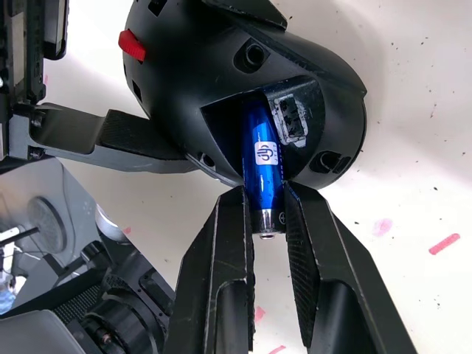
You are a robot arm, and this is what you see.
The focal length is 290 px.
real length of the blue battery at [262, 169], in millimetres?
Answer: 47 millimetres
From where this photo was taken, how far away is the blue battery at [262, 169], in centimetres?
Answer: 9.7 centimetres
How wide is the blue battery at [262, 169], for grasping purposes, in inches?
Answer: 0.5 inches
